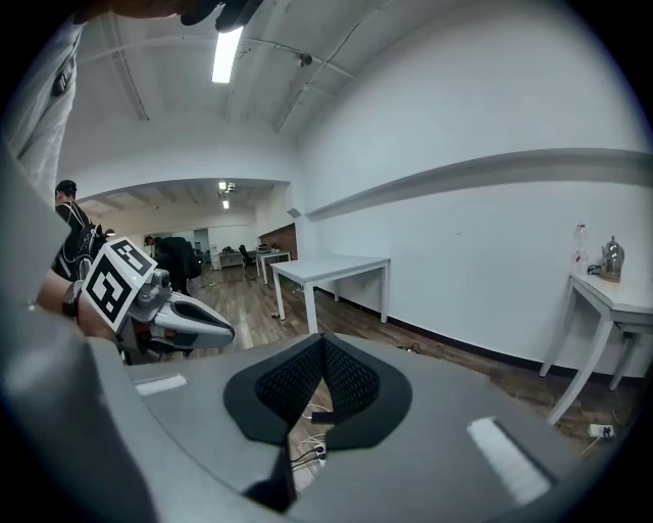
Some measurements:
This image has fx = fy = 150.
Where along the depth axis is the surface at (x=265, y=146), counting from the camera? Answer in meters.
The surface at (x=265, y=146) sits about 2.24 metres away.
Is the separation between the surface at (x=316, y=302) and the camera under 1 metre? Write 1 for yes and 0 for no.
0
How far does the surface at (x=270, y=127) lie from the point of view of this shot? Answer in meters.
It's 2.22 metres away.
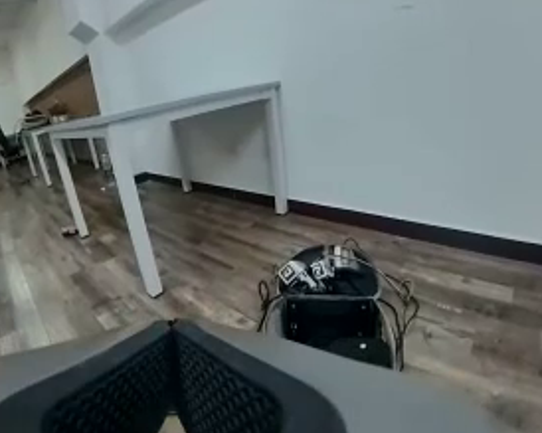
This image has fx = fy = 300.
Where along the depth axis is the surface at (x=455, y=111), counting from the camera? Answer in meters.
The surface at (x=455, y=111) sits about 1.09 metres away.
Is the separation between the surface at (x=287, y=46) and the camera under 2 metres? Write 1 for yes and 0 for no.
1
How far does the surface at (x=97, y=12) lie from the point of view of this shot? Answer in meters.
It's 1.89 metres away.
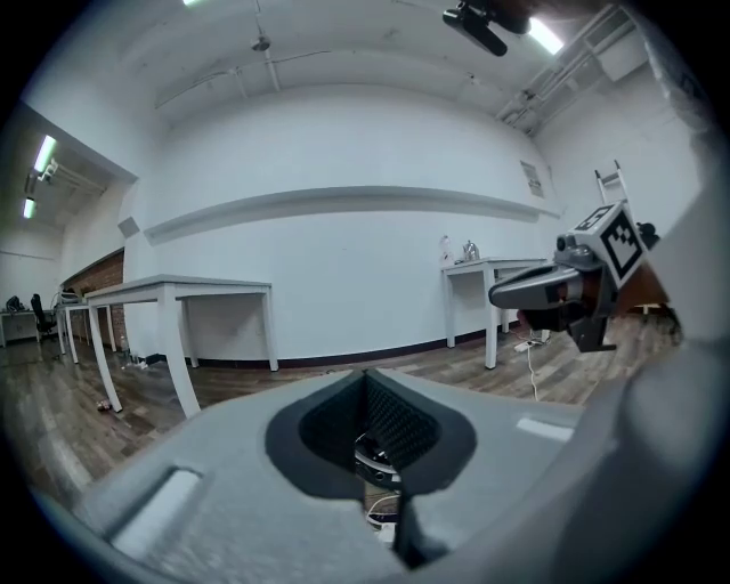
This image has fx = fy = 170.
Where along the depth axis is the surface at (x=347, y=363), counting from the camera? Answer in meters.
The surface at (x=347, y=363) sits about 1.40 metres away.
Is the separation between the surface at (x=455, y=199) and the camera under 3 metres? Write 1 for yes and 0 for no.
1
How far does the surface at (x=424, y=323) lie from the point of view of this shot? Answer in meters.
It's 1.50 metres away.
